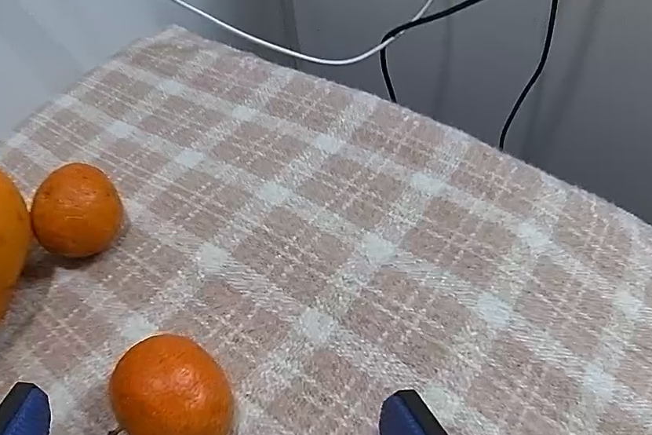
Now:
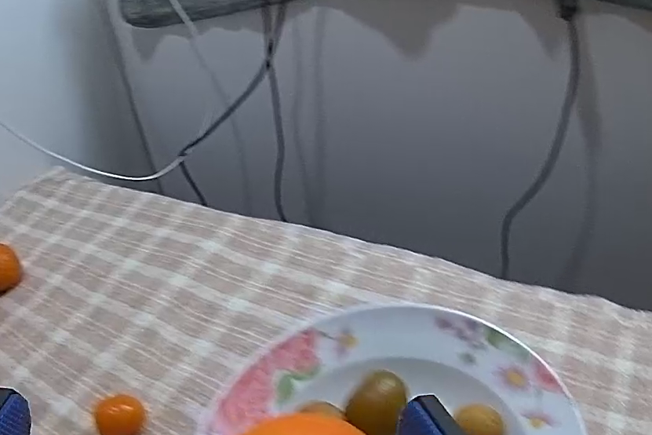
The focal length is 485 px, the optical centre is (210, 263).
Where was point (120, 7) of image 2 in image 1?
out of view
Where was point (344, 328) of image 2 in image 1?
out of view
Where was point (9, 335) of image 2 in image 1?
hidden
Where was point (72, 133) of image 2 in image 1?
out of view
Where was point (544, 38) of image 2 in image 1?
out of view
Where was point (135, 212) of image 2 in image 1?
[353, 126]
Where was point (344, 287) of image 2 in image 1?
out of view
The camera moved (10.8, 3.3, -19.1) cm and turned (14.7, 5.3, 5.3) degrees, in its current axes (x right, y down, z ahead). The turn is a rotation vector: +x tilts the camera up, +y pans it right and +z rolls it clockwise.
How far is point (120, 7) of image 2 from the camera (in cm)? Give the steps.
Same point in image 1: out of view, so can't triangulate
Depth by eye ≈ 49.0 cm
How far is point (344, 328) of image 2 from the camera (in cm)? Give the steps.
Same point in image 1: out of view, so can't triangulate
Depth by eye ≈ 23.9 cm
